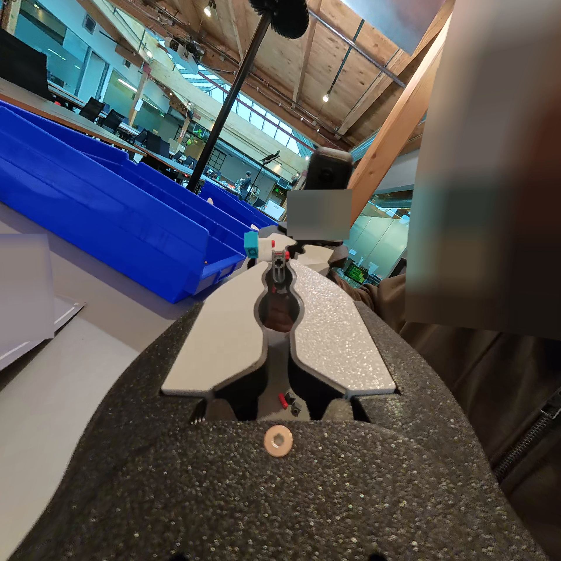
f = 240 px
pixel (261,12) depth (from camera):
133.7 cm
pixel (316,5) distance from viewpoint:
289.8 cm
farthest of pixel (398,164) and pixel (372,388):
Pixel (398,164)
